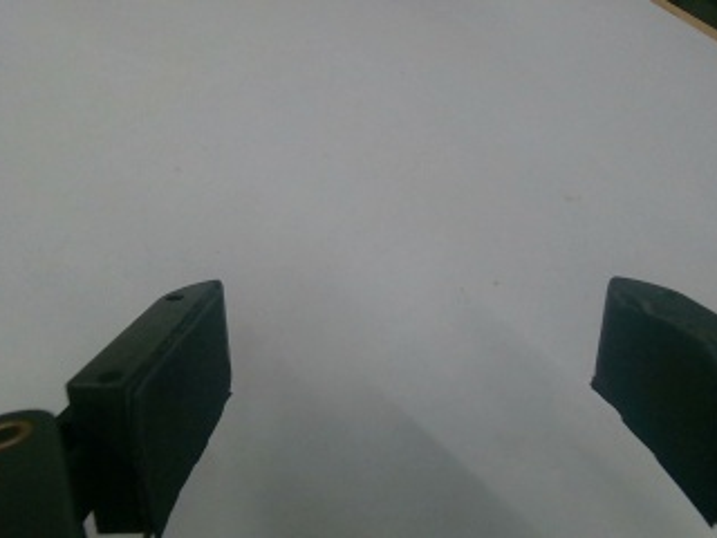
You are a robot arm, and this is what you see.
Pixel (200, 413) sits eighty millimetres from the camera.
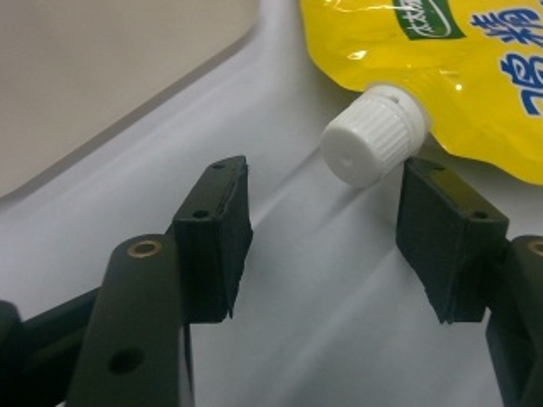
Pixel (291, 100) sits one hundred thirty millimetres from the camera.
